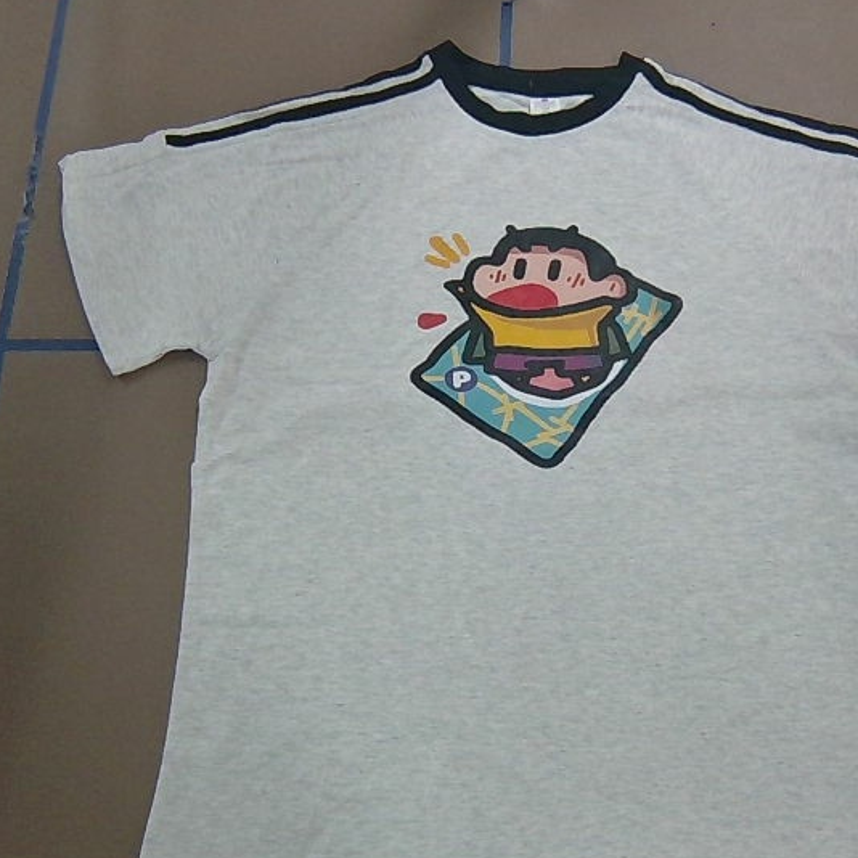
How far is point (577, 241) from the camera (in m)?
0.933
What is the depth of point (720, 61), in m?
1.000
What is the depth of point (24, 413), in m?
0.872
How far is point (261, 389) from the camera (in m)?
0.882
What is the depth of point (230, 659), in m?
0.803
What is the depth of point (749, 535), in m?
0.843
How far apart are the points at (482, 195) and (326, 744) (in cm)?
46.5
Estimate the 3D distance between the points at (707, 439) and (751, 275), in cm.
15.6
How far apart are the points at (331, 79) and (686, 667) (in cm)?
59.4
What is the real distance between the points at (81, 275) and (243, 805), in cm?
44.9
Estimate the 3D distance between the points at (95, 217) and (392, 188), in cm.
24.6
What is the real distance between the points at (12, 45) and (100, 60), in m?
0.085
